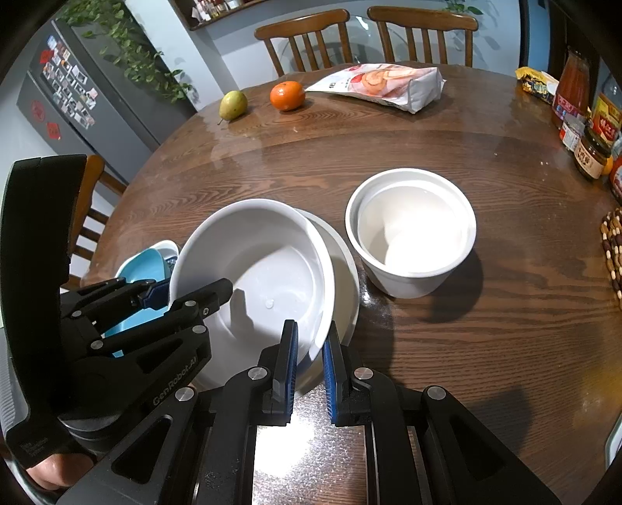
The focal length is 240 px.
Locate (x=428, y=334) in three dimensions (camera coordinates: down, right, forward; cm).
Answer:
(5.0, 8.7, 15.5)

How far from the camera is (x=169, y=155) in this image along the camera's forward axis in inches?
16.81

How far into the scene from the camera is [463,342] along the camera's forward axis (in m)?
0.143

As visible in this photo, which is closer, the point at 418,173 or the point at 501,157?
the point at 418,173

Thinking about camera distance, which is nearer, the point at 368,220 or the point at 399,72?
the point at 368,220

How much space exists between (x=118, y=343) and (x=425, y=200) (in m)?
0.201

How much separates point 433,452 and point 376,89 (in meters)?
0.369

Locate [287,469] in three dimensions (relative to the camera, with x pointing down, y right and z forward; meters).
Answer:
(0.156, -0.017, 0.135)

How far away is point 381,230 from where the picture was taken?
0.580ft

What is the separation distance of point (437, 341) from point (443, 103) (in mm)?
347

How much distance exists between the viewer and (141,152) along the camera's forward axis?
91.1cm

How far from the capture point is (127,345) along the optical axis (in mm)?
81

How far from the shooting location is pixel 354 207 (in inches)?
5.85

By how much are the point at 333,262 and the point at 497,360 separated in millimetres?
146

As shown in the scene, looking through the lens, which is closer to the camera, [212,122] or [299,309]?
[299,309]

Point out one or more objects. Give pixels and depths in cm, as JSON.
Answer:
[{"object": "large white bowl", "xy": [256, 267], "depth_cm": 16.9}, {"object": "teal plate", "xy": [143, 264], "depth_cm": 24.4}, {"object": "wider white bowl", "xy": [345, 264], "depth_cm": 13.5}]

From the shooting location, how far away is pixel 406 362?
0.495 feet

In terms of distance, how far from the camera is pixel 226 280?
0.531ft
